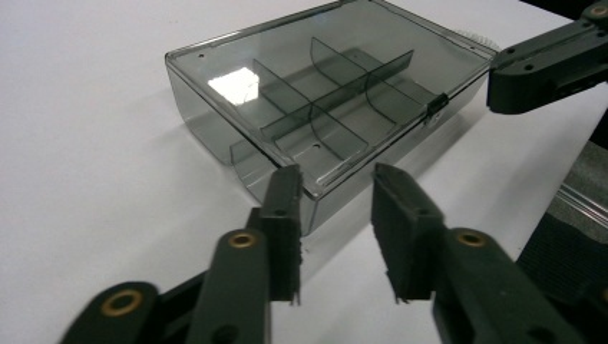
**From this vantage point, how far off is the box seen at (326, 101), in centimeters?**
Its depth is about 20.2 centimeters.

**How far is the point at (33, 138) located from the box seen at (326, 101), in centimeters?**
approx 17.8 centimeters

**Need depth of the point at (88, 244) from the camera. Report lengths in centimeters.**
That's 14.7 centimeters.

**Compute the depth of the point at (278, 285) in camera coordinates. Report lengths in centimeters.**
Roughly 7.7 centimeters.

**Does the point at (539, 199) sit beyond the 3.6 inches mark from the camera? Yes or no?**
yes

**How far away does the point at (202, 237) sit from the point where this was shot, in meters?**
0.156 meters.

